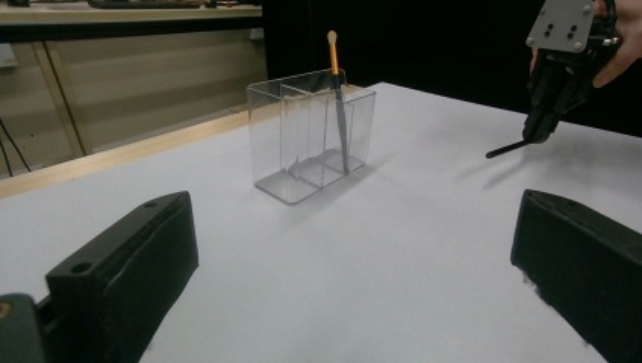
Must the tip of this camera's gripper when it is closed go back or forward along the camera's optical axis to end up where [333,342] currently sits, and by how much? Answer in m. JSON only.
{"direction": "forward", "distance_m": 0.077}

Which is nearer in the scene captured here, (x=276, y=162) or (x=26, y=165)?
(x=276, y=162)

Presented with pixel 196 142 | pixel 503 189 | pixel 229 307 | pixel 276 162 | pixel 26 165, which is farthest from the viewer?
pixel 26 165

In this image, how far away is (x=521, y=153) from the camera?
1.422 ft

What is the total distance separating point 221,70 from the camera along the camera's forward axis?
170.0 centimetres

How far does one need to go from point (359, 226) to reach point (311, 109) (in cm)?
10.8

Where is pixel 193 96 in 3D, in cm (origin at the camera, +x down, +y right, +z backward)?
(-42.2, -63.0, -162.3)

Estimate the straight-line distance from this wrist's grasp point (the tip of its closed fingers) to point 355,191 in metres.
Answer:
0.224

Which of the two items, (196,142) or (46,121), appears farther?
(46,121)

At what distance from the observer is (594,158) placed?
43.1 centimetres

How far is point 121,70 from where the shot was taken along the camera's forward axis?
132.7 centimetres

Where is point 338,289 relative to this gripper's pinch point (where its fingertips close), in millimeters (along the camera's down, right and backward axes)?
(67, 2, -111)

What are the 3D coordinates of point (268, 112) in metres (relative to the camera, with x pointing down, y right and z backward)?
(-0.057, -0.043, -0.275)

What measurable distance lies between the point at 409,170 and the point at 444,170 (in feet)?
0.139

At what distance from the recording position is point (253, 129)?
11.73 inches

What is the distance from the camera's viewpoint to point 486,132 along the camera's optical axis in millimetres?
496

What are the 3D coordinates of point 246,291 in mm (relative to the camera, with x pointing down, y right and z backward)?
(74, -49, -219)

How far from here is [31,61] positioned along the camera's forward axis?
1059mm

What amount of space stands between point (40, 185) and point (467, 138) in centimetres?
53.3

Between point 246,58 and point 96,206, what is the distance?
1.670 meters

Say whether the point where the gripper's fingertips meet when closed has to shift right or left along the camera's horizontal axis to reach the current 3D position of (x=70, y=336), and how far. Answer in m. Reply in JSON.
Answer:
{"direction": "left", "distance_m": 0.052}

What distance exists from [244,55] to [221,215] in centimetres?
168.5

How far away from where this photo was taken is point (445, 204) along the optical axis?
32.1cm

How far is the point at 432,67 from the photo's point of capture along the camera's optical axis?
3.914 feet

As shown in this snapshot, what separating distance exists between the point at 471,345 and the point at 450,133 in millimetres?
350

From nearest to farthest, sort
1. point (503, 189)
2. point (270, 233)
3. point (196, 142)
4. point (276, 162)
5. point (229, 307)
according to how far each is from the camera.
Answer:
point (229, 307)
point (270, 233)
point (276, 162)
point (503, 189)
point (196, 142)

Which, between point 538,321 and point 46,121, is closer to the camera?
point 538,321
